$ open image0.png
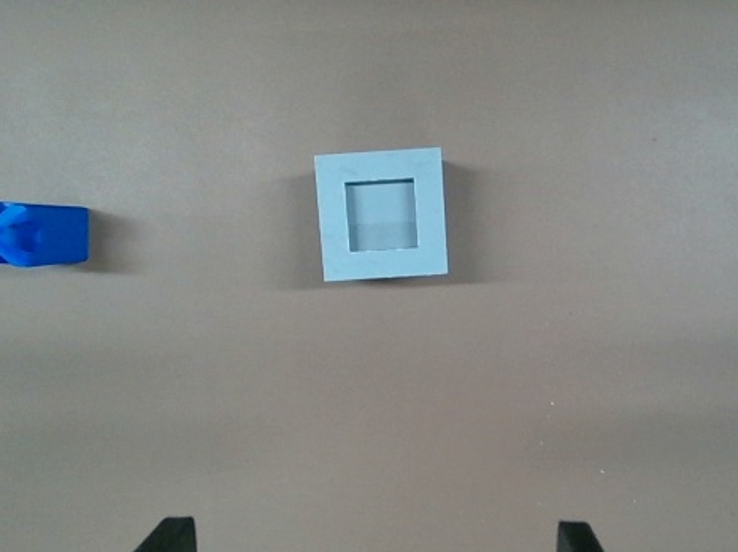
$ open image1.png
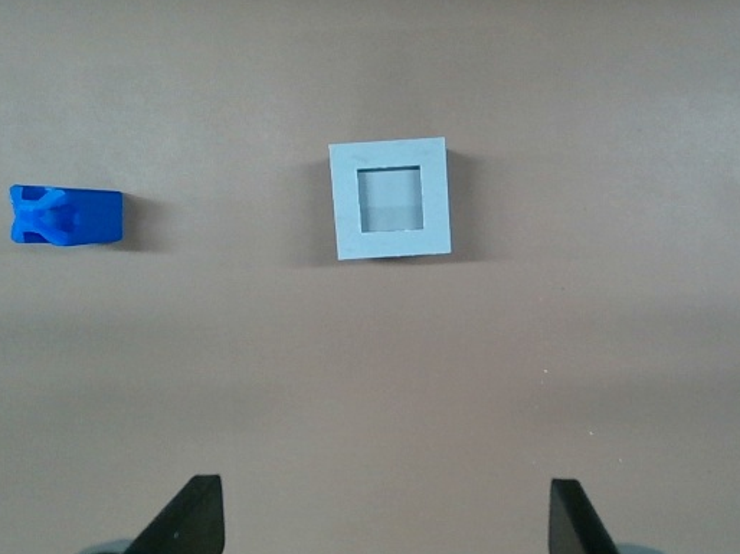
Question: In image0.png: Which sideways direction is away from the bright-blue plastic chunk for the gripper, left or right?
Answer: right

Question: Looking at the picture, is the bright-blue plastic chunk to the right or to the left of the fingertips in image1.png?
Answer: left

